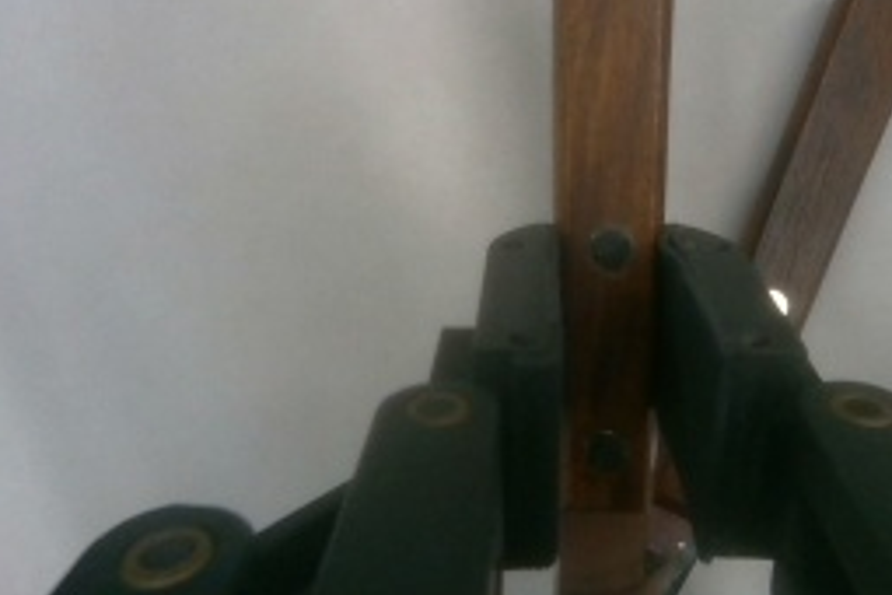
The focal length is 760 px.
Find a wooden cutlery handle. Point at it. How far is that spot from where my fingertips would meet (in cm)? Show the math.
Where the fingertips would meet: at (601, 279), depth ~ 11.2 cm
Wooden cutlery handle: at (613, 78), depth ~ 8.1 cm
Ahead = object depth - fingertip depth = 8.1 - 11.2 = -3.1 cm
Right of the fingertips ~ -0.1 cm
Down from the fingertips ~ -2.3 cm
Distance = sqrt(ahead**2 + right**2 + down**2) = sqrt((-3.1)**2 + (-0.1)**2 + (-2.3)**2) = 3.9 cm
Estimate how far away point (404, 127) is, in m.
0.140
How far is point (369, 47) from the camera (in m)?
0.142
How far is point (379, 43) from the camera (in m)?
0.142
